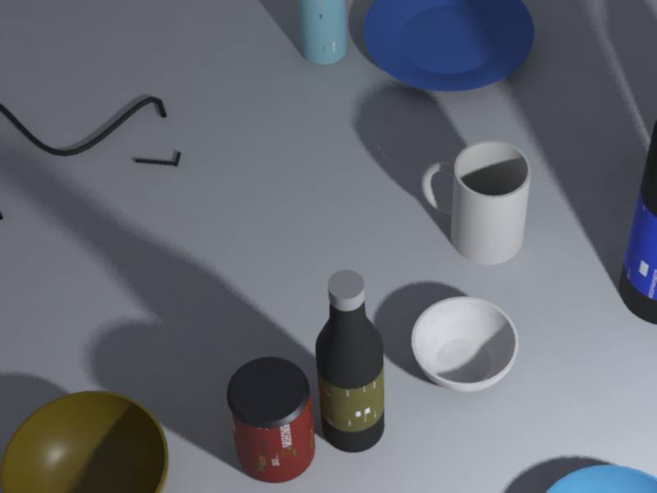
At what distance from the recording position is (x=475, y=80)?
1.561 meters

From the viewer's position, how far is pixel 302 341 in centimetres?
137.2

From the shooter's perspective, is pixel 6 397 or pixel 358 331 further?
pixel 6 397

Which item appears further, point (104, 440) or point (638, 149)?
point (638, 149)

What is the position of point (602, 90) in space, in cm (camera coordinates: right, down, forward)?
(31.2, -17.7, 156.2)

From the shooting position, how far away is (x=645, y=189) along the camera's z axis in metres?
1.251

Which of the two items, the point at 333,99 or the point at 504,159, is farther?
the point at 333,99

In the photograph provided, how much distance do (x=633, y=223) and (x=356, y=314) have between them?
0.326 meters

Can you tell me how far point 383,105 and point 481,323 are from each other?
0.327 m

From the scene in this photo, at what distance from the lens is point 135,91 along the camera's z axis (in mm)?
1591

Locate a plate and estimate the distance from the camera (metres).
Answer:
(448, 41), 1.615 metres

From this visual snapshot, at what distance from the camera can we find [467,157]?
1.383 meters

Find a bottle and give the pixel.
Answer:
[350,368]

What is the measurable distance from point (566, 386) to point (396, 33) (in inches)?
20.11

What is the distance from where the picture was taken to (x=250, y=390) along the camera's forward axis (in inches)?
47.67

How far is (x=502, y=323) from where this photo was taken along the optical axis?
1337 mm

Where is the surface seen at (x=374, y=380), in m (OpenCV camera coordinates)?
(0.041, 0.118, 1.207)

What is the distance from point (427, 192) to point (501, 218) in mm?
96

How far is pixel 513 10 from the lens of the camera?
1.626m
